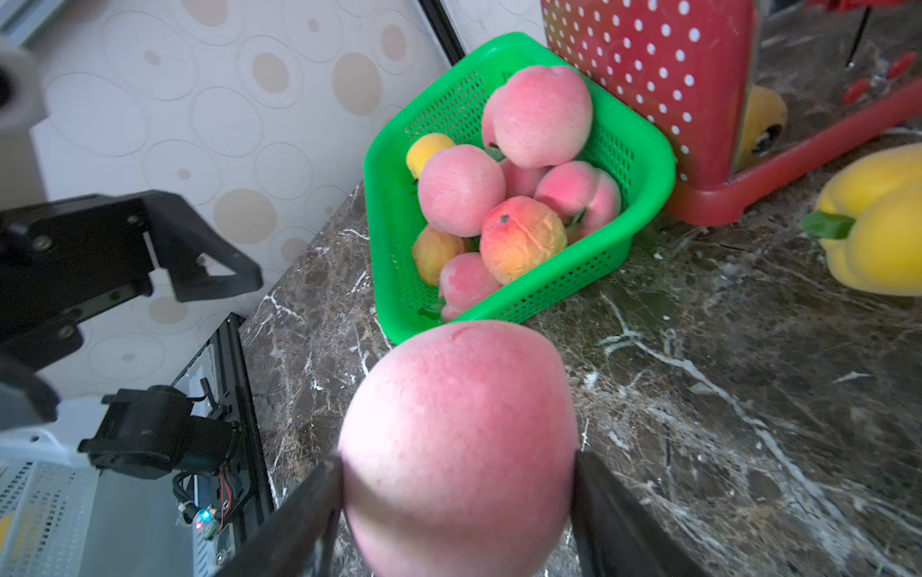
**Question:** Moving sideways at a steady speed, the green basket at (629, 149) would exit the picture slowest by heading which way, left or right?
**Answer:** left

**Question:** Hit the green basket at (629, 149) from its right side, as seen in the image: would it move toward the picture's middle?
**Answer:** yes

